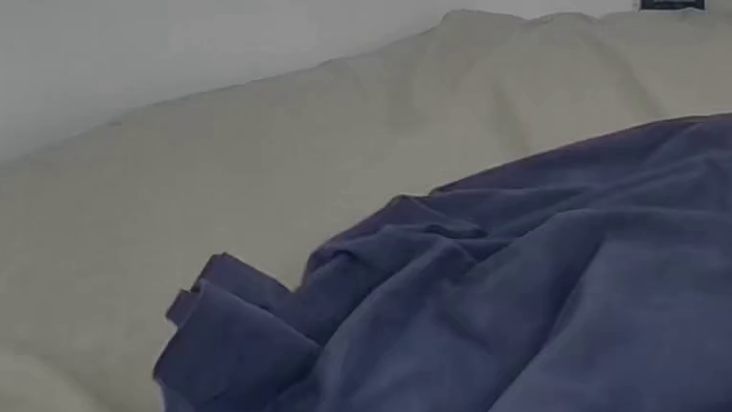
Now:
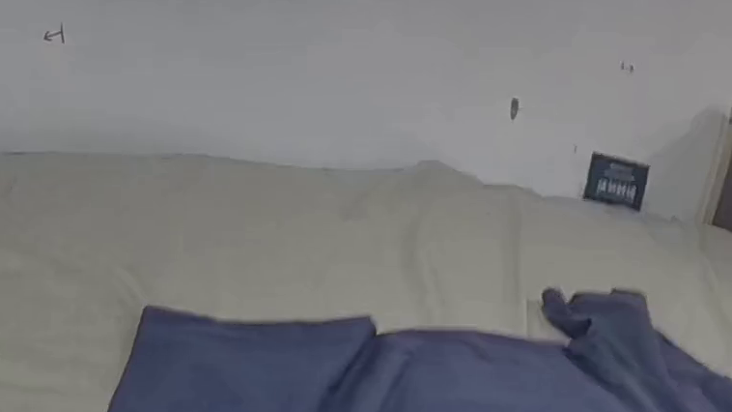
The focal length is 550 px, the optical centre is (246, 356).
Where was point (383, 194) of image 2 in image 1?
[426, 74]
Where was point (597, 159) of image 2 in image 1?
out of view
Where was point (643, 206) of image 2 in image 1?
[706, 2]
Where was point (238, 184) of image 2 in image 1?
[220, 127]
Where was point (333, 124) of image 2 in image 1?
[313, 2]
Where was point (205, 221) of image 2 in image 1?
[191, 214]
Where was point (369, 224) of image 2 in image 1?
[439, 129]
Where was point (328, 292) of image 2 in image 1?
hidden
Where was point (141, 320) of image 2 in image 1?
out of view
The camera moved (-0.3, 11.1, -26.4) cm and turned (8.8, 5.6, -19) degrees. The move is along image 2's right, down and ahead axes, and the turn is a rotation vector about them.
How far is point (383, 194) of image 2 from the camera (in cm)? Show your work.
Match in image 1: (426, 74)
Lens distortion: too large to triangulate
Depth by eye ≈ 86.9 cm
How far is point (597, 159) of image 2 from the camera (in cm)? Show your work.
Match in image 1: out of view, so can't triangulate
Depth by eye ≈ 104.7 cm
